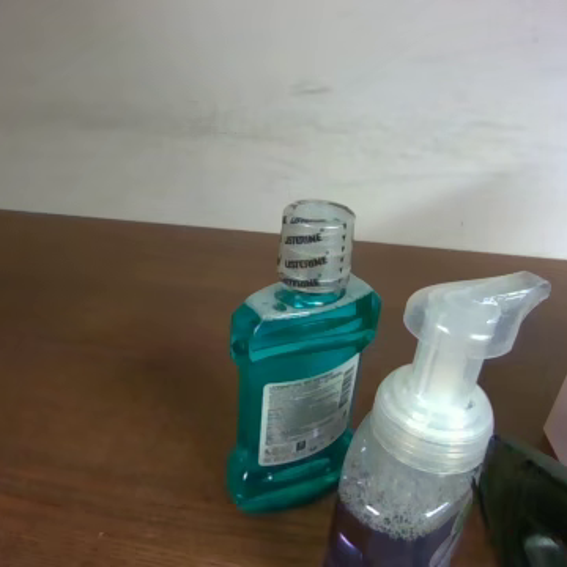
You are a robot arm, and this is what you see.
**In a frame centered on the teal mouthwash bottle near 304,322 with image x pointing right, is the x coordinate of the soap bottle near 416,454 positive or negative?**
positive

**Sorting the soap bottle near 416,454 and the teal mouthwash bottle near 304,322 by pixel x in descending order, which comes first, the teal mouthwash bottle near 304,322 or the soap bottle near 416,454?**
the soap bottle

